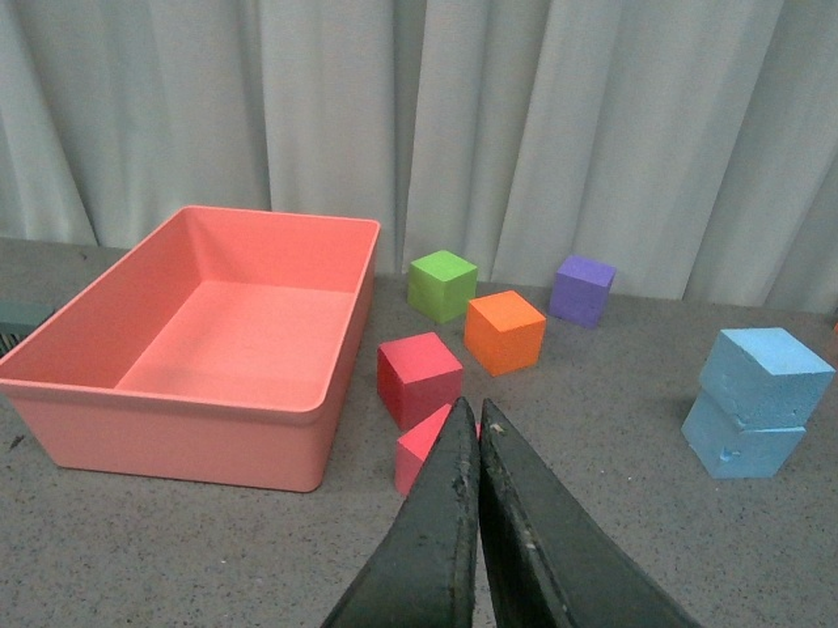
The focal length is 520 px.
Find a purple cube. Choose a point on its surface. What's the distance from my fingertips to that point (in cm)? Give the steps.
Where the fingertips would meet: pixel (470, 416), depth: about 10.2 cm
Purple cube: pixel (583, 280), depth: about 61.9 cm
Ahead = object depth - fingertip depth = 61.9 - 10.2 = 51.7 cm
Right of the fingertips: about 18.6 cm
Down from the fingertips: about -6.7 cm
Distance = sqrt(ahead^2 + right^2 + down^2) = sqrt(51.7^2 + 18.6^2 + (-6.7)^2) = 55.4 cm
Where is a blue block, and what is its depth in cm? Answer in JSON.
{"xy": [766, 380], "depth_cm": 39.1}
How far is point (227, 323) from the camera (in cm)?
60.3
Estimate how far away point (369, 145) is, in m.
0.644
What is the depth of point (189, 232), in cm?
63.6
